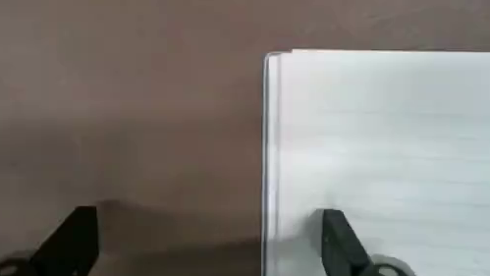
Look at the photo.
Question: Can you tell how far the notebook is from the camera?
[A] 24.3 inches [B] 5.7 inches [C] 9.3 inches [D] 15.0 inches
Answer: [B]

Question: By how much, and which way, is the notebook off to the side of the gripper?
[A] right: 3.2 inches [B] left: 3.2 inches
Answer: [A]

